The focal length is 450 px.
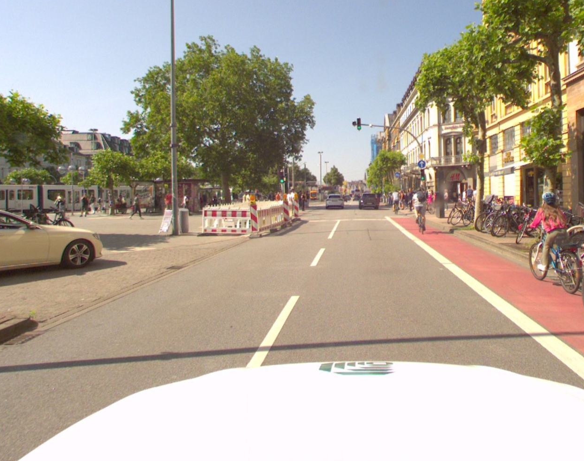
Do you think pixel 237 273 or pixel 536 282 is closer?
pixel 536 282

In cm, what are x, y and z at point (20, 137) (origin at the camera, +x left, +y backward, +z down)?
(876, -1599, -310)

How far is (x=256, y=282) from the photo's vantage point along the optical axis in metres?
8.23

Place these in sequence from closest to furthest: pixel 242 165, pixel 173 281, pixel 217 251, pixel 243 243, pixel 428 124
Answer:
1. pixel 173 281
2. pixel 217 251
3. pixel 243 243
4. pixel 242 165
5. pixel 428 124

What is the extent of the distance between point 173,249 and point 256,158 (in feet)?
105

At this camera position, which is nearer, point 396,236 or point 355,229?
point 396,236

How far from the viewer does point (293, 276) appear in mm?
8594

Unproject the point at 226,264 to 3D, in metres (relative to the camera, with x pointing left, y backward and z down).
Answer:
(1.39, -10.74, 0.73)

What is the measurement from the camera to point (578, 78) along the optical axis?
53.7 ft

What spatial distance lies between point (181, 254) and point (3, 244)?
13.8 feet

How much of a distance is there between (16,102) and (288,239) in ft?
33.1

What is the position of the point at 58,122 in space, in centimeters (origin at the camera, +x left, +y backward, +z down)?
(847, -1776, -402)

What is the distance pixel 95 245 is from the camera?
11.5 metres

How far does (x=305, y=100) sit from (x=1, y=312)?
4265 cm

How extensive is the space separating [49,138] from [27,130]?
70cm

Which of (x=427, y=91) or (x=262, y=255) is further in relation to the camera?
(x=427, y=91)

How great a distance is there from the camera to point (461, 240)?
45.3ft

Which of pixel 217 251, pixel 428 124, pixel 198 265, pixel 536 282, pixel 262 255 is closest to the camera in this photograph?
pixel 536 282

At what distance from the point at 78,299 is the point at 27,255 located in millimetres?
3259

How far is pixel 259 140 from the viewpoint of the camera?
45.5m

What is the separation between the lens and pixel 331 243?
13807 mm

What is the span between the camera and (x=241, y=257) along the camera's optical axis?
12.0m

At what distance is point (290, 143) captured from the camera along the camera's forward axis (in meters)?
46.5
